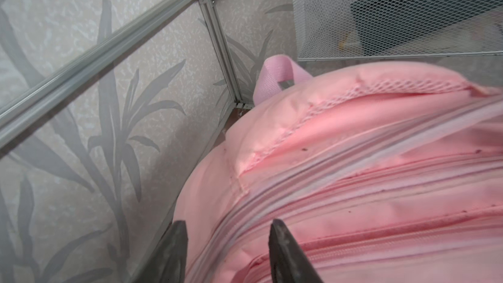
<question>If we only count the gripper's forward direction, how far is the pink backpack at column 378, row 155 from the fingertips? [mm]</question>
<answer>31 millimetres</answer>
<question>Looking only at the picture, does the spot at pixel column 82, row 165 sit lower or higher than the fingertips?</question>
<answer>Higher</answer>
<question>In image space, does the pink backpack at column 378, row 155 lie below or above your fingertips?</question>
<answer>Above</answer>
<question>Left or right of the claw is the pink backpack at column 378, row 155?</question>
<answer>Right</answer>
